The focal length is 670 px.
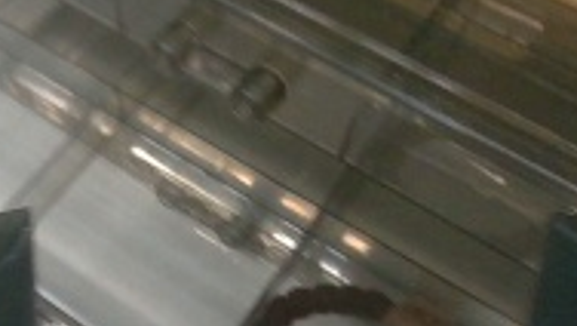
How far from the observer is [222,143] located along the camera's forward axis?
210 millimetres

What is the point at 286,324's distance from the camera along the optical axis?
0.175m

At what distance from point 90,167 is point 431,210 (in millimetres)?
133

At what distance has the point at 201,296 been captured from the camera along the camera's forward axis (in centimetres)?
22.2

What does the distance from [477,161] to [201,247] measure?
0.115 meters

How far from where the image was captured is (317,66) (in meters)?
0.154

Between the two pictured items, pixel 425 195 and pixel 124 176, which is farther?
pixel 124 176

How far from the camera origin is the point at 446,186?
0.520ft

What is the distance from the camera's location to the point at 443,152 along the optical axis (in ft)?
0.495

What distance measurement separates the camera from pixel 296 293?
0.589ft

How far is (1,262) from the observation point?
0.254 feet

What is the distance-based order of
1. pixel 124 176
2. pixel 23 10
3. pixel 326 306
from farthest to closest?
pixel 124 176, pixel 23 10, pixel 326 306

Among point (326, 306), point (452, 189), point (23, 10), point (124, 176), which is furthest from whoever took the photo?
point (124, 176)

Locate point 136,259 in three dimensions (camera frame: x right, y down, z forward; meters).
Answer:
(-0.053, 0.034, 0.227)

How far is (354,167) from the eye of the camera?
0.174 metres

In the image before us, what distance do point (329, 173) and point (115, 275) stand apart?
89 mm

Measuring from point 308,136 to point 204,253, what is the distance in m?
0.077

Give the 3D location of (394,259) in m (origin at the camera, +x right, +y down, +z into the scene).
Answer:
(0.029, 0.027, 0.186)

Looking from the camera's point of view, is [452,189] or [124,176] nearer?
[452,189]

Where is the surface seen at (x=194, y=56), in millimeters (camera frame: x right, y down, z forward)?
(-24, -26, 169)

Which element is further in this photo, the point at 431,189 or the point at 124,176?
the point at 124,176

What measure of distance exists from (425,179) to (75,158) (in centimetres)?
14.0

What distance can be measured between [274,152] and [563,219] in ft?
0.349
